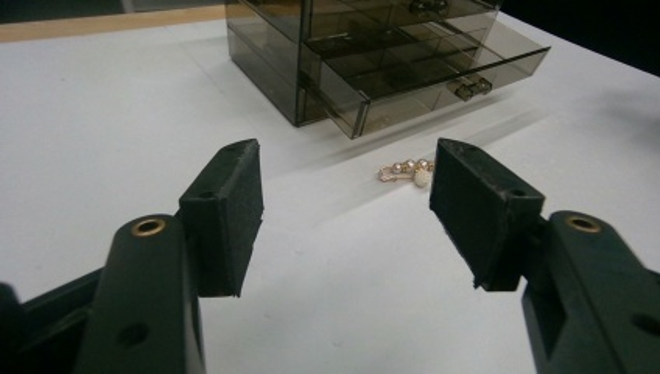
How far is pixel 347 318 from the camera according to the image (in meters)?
0.17

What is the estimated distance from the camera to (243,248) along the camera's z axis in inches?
3.59

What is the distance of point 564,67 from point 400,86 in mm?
276

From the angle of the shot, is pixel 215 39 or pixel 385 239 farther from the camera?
pixel 215 39

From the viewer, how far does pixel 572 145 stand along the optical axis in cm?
31.6

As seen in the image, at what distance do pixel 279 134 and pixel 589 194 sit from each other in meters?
0.25

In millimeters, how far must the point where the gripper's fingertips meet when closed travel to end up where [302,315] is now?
96

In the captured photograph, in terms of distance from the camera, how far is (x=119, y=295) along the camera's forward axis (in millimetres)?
57

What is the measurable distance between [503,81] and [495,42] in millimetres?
69

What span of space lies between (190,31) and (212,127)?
184 millimetres

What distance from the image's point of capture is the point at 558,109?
1.180ft

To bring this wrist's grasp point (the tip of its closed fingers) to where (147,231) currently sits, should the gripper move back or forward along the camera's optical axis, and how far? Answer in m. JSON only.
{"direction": "back", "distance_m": 0.034}

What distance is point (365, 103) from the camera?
0.678 ft

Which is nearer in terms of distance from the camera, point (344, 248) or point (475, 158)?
point (475, 158)

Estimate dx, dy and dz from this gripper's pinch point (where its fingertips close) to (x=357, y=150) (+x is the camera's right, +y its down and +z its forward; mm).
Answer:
(17, -25, 163)

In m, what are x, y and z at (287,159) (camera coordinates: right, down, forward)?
(-0.032, -0.021, 0.252)

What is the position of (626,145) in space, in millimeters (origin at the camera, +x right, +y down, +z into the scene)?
(289, -41, 327)

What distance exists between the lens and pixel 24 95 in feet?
0.86

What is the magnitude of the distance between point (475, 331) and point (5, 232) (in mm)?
256

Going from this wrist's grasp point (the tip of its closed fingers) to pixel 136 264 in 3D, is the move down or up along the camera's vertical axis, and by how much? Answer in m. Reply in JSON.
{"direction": "down", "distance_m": 0.019}

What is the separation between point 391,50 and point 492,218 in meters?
0.24

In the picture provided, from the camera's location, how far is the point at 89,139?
0.24 meters

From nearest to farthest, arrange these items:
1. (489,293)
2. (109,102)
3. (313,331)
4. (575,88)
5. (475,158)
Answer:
1. (475,158)
2. (313,331)
3. (489,293)
4. (109,102)
5. (575,88)

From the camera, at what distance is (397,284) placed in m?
0.19

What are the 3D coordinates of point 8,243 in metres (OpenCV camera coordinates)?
(-0.168, 0.030, 0.176)

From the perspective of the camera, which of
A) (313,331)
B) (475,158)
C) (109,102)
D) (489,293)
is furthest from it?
(109,102)

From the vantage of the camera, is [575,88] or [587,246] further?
[575,88]
